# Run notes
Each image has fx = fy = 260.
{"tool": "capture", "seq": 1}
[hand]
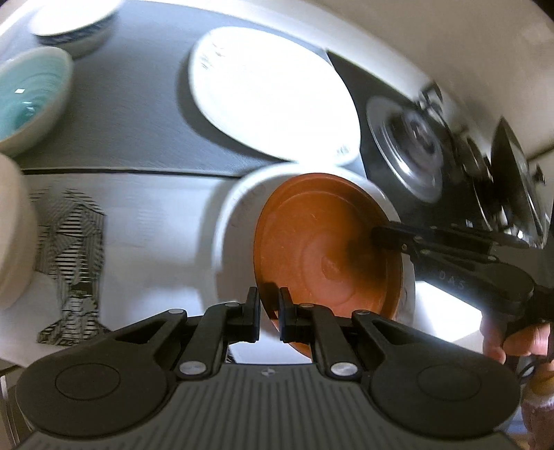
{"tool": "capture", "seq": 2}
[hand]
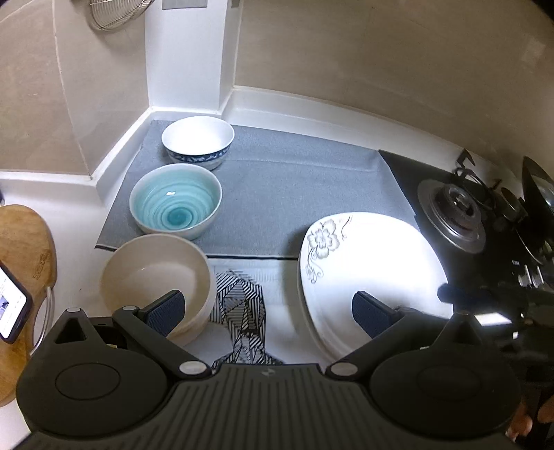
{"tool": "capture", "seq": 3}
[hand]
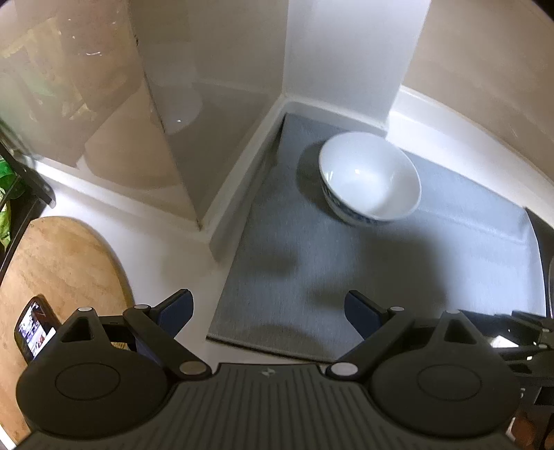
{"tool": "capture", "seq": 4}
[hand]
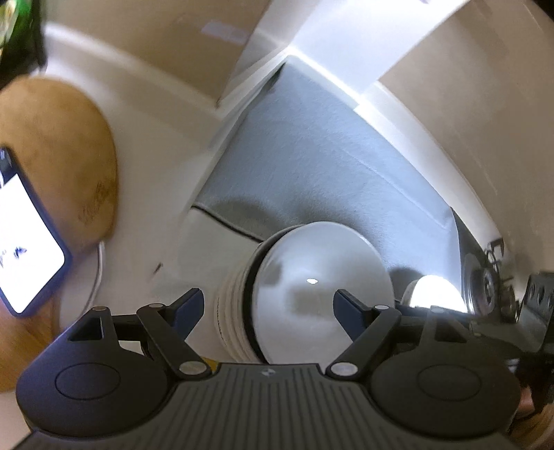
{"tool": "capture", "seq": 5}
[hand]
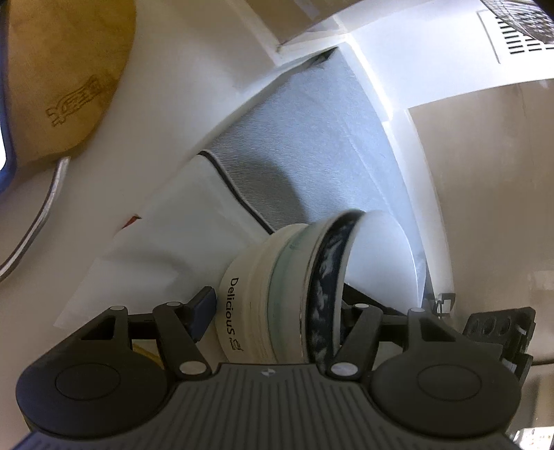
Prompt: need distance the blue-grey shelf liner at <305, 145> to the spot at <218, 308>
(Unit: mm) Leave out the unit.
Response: 183

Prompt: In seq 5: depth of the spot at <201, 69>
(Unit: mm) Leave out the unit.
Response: 177

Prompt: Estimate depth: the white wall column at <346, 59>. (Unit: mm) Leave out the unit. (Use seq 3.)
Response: 238

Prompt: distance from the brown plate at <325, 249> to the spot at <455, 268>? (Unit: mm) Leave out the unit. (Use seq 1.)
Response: 100

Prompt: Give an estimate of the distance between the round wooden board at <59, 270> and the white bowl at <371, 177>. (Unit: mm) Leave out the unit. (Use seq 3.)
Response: 400

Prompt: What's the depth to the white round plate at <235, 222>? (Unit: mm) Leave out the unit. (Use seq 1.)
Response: 210

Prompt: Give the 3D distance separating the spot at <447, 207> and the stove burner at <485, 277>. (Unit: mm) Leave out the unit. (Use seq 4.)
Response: 199

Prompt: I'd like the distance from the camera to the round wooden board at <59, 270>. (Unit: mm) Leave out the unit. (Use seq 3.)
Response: 235

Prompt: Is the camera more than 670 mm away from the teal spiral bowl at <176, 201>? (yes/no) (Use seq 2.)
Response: No.

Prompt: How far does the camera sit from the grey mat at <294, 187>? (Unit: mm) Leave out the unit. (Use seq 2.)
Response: 417

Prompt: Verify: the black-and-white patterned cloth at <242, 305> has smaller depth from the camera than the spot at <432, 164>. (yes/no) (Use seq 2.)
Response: Yes.

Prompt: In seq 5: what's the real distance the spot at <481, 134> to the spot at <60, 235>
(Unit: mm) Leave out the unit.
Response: 639

